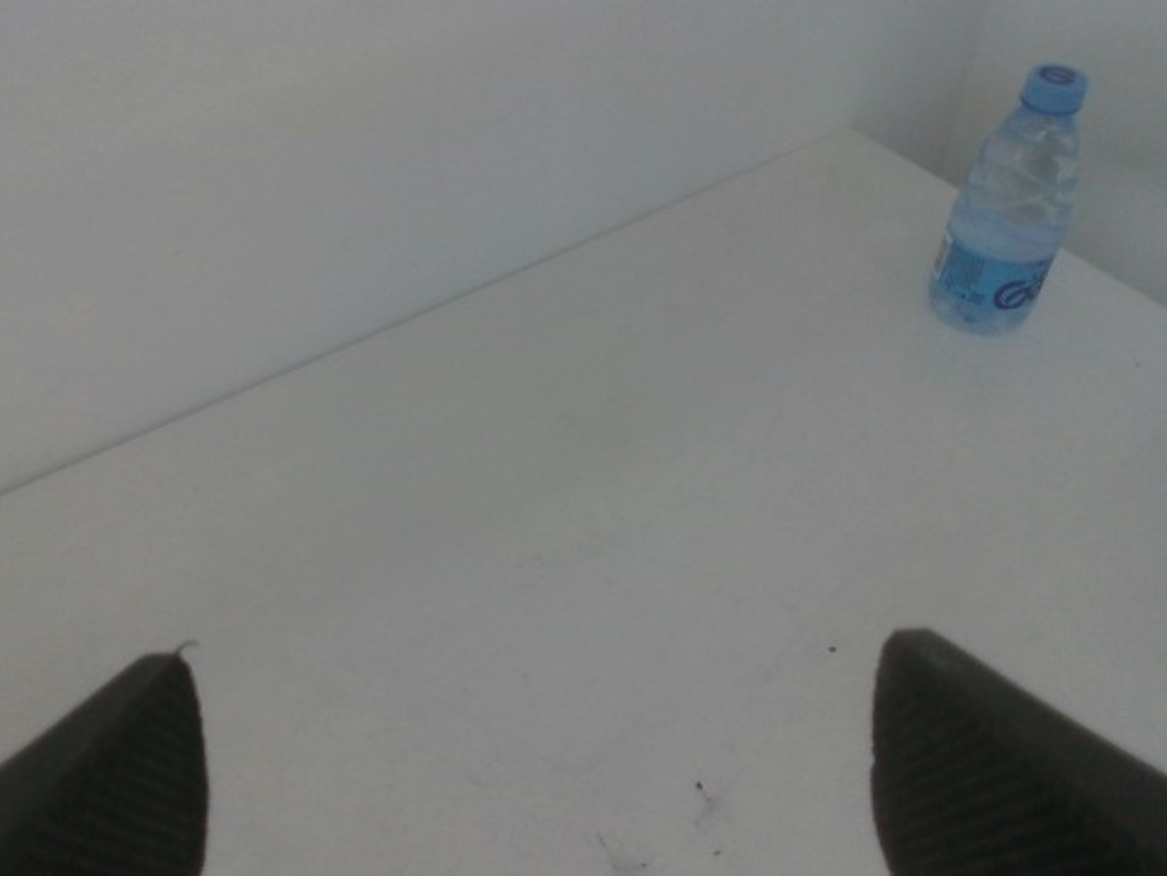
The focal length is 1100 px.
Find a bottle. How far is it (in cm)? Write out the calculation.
Pixel: (1010, 210)
Opposite edges: (961, 326), (1077, 71)
Apparent span = √((1077 - 961)² + (326 - 71)²) = 280 px
Real span ≈ 15.9 cm
Depth = focal length × real span / apparent span = 1100 × 15.9 / 280 = 62.5 cm
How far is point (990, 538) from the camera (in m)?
0.582
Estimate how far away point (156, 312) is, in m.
0.613
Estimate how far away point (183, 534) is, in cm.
60.5
